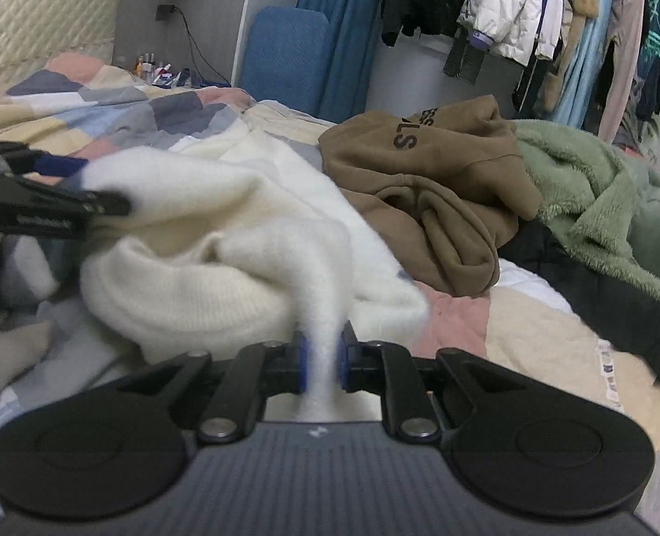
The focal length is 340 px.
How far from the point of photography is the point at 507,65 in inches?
65.26

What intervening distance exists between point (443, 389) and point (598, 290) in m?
0.537

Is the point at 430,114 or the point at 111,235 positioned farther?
the point at 430,114

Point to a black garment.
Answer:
(615, 303)

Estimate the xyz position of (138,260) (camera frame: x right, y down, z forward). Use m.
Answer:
(-0.111, -0.003, 0.175)

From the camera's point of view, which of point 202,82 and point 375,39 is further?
point 375,39

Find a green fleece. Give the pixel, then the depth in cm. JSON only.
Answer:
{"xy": [591, 202], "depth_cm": 51.3}

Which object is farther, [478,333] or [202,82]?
[202,82]

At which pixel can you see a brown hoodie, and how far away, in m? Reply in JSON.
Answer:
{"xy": [430, 183], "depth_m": 0.472}

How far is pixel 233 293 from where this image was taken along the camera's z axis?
6.49 inches

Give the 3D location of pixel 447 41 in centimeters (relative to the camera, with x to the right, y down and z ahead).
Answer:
(82.9, -154.1, 186.9)

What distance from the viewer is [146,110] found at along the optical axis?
0.632 m

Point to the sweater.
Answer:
[204, 266]

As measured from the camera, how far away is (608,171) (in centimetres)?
52.2

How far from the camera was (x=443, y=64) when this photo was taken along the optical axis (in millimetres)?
1976

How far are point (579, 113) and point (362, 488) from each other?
6.119 ft

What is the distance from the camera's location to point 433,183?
1.536ft

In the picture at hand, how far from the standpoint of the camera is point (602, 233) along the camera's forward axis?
1.497 feet

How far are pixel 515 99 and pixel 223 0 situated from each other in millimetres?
1547

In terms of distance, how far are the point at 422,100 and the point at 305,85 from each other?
44.25 inches

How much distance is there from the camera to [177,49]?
141.4cm
